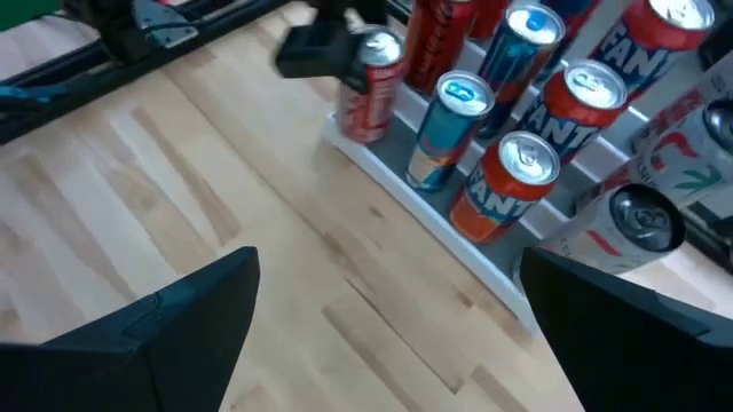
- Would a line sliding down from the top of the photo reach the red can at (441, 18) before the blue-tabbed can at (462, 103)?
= yes
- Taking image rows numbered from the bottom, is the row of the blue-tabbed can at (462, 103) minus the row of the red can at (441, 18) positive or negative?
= negative
